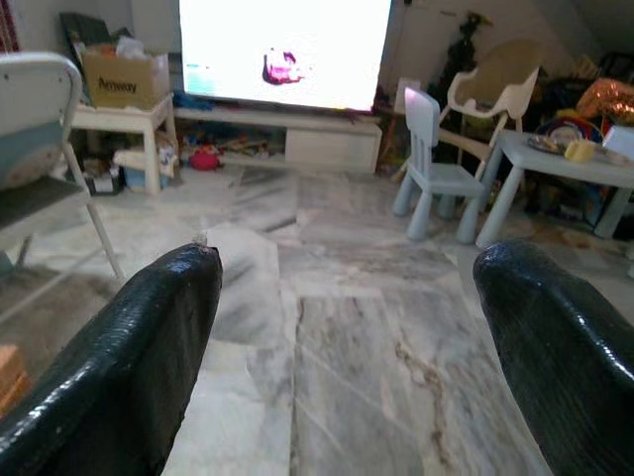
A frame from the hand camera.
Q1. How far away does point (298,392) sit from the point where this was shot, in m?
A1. 1.074 m

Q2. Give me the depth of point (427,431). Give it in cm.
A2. 102.0 cm

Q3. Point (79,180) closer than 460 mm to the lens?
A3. no

